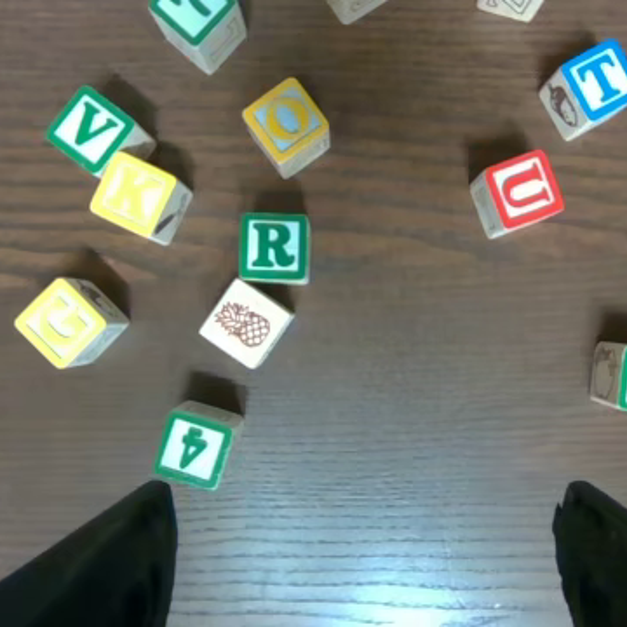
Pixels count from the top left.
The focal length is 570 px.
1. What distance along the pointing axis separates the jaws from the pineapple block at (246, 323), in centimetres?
15.4 cm
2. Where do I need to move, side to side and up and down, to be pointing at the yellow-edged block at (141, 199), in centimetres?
Left by 9.7 cm / up by 0.8 cm
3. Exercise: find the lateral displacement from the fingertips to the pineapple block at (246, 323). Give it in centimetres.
Left by 5.1 cm
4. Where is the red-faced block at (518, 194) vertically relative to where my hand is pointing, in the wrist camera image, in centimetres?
Up by 0.8 cm
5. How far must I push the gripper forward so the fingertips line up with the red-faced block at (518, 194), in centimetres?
18.5 cm
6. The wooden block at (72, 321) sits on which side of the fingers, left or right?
Left
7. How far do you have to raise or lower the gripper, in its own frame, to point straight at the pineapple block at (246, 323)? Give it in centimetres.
Down by 4.2 cm
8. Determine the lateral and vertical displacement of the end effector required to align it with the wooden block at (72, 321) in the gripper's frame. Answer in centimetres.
Left by 12.7 cm / down by 4.0 cm
